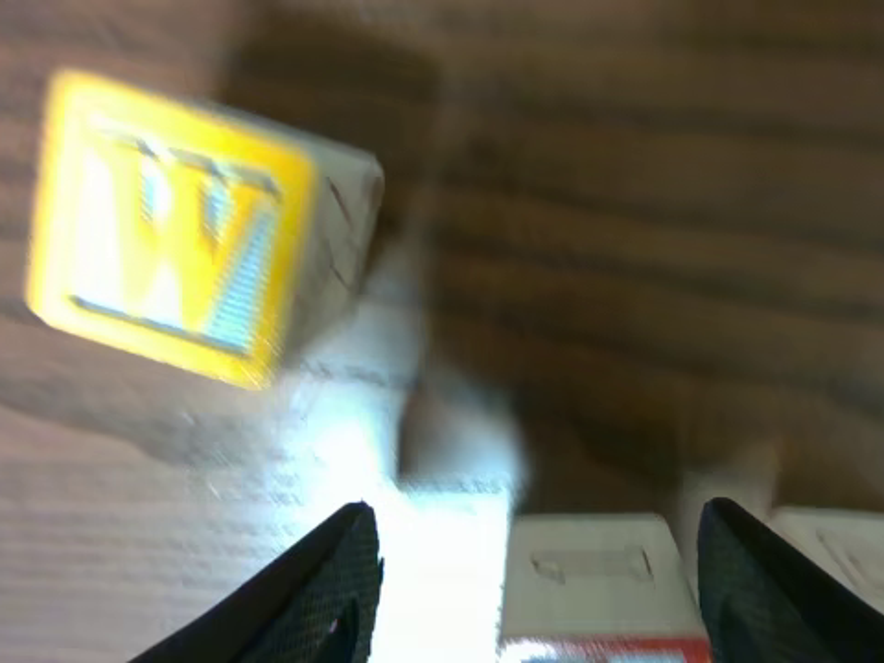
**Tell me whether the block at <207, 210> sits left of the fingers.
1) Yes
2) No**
1

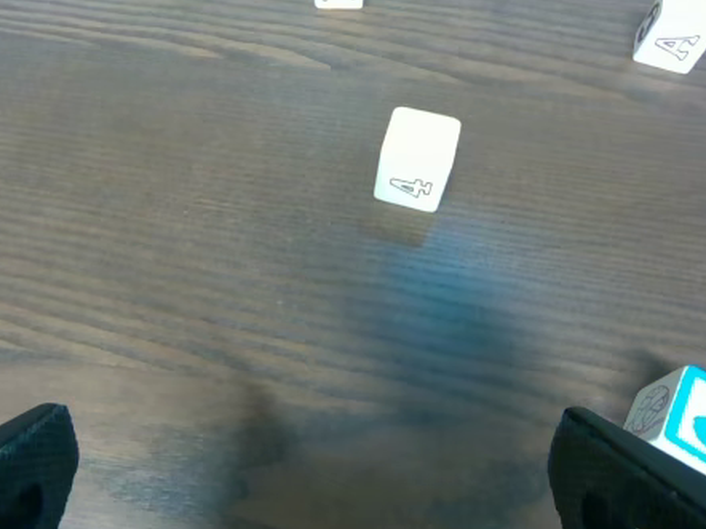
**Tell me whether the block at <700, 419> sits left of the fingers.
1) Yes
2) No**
2

